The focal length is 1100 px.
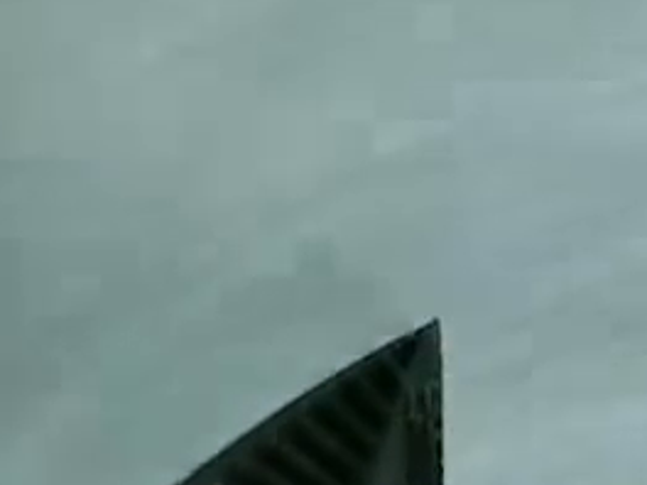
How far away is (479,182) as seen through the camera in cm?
17.3

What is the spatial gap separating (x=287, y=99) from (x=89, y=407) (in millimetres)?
73

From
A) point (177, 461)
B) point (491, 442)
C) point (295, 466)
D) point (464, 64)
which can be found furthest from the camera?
point (177, 461)

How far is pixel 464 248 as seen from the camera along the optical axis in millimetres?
178

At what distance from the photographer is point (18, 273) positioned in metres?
0.204

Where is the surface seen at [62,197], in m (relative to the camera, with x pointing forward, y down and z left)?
(0.195, -0.008, 0.043)

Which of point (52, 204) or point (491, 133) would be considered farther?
point (52, 204)

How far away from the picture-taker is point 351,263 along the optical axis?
185mm

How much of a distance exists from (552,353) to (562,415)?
0.012m

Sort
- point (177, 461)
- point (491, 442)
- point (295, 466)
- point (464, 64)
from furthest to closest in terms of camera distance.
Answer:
1. point (177, 461)
2. point (491, 442)
3. point (464, 64)
4. point (295, 466)

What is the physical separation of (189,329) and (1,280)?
35 millimetres

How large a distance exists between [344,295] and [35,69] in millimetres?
61

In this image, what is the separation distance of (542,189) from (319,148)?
0.036 m

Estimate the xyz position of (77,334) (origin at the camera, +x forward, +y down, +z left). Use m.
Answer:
(0.206, 0.016, 0.043)

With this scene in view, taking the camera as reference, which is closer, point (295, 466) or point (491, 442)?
point (295, 466)

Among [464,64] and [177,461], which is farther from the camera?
[177,461]

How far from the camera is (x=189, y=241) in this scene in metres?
0.192

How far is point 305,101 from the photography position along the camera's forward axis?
176mm

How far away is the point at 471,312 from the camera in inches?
7.16

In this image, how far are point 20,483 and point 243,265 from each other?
6.8 cm

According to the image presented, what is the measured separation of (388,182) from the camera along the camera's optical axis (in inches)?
6.98

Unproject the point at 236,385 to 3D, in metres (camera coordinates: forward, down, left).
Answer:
(0.200, 0.025, 0.015)

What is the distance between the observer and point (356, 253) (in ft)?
0.603
